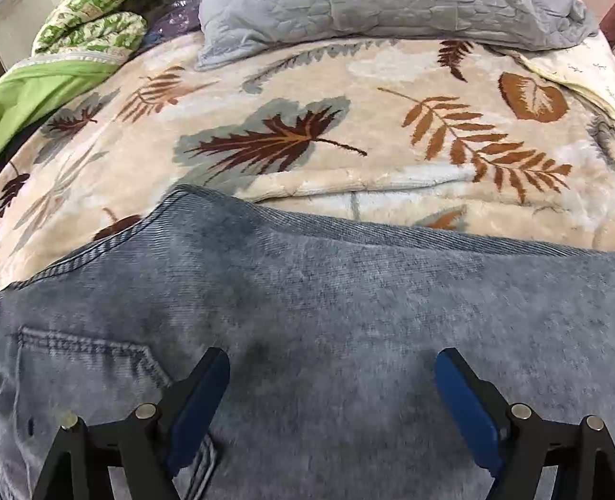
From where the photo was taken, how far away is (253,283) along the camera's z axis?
136 mm

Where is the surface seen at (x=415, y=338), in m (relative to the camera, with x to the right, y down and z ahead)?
(0.045, 0.037, 0.113)

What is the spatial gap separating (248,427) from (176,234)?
0.100 m

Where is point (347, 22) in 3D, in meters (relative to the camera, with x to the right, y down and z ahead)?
(0.046, -0.306, 0.302)

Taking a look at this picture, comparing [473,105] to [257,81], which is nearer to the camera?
[473,105]

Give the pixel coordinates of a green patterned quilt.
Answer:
(91, 30)

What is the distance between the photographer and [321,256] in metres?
0.142

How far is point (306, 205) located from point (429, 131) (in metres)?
0.126

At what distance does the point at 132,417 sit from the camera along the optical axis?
2.46 inches

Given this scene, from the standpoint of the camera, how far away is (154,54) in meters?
0.376

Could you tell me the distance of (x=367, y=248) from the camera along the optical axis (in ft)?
0.463

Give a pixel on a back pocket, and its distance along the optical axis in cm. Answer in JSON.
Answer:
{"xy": [87, 354], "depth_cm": 11.2}

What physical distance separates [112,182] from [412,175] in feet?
0.811

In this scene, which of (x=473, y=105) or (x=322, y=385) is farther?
(x=473, y=105)

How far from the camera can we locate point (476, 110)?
22.4 cm

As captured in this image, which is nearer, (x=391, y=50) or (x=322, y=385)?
(x=322, y=385)

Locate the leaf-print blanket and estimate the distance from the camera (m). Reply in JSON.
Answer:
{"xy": [378, 134], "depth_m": 0.208}

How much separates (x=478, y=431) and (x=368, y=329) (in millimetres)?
65

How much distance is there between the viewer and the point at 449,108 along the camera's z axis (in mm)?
227

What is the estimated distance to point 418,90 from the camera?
244mm
